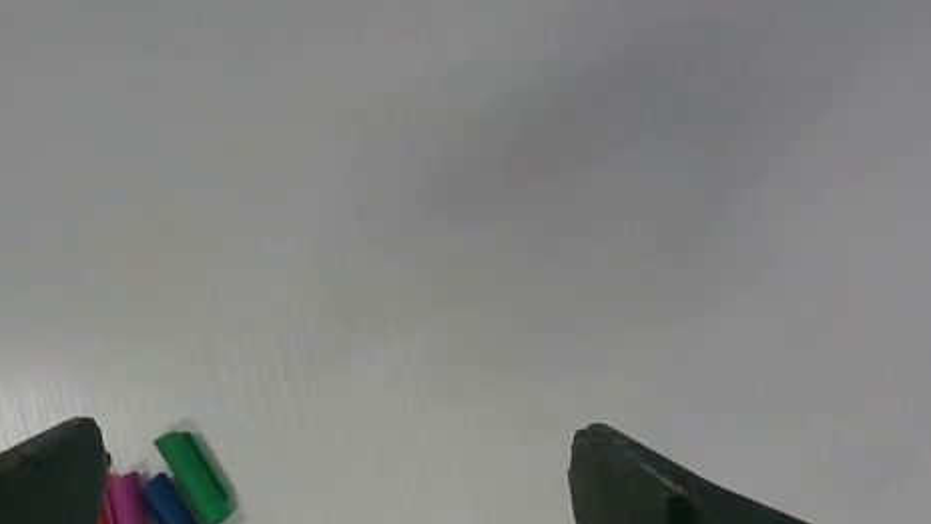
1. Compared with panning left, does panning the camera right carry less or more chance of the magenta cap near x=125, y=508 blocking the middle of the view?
less
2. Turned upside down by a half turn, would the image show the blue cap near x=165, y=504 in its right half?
yes
